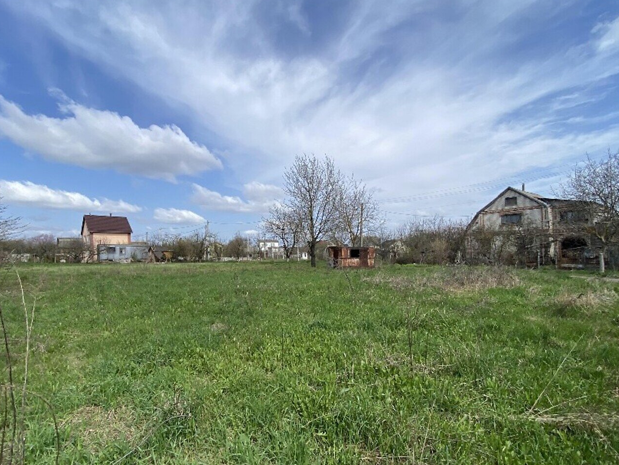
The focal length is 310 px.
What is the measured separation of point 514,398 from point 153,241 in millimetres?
57043

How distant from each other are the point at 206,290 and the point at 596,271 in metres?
23.8

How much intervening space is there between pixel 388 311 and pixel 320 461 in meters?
5.20

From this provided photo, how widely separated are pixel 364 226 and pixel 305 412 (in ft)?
99.9

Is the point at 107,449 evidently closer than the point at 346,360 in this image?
Yes

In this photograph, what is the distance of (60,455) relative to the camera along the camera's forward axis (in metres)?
2.25

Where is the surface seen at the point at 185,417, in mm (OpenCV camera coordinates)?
(-1207, 1796, 2843)

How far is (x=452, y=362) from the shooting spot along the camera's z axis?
4188mm

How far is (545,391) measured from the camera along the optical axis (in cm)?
337

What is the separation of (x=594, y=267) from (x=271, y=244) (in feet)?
170

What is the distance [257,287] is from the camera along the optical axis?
38.9ft

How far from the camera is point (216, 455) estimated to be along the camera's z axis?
2.35 meters

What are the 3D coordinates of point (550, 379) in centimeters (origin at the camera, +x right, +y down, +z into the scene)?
(273, 170, 363)

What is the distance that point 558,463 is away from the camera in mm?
2309

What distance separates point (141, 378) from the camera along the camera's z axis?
382 cm

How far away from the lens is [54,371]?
13.5 feet

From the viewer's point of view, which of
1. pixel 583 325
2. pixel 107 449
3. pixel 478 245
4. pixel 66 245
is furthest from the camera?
pixel 66 245

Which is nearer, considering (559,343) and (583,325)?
(559,343)

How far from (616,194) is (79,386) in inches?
1108

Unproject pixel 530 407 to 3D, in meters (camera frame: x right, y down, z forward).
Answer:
(2.17, 1.76, 3.12)

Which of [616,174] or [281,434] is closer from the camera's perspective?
[281,434]

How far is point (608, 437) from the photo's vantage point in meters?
2.64

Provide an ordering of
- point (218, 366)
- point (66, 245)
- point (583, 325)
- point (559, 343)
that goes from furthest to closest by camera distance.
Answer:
point (66, 245) > point (583, 325) > point (559, 343) > point (218, 366)
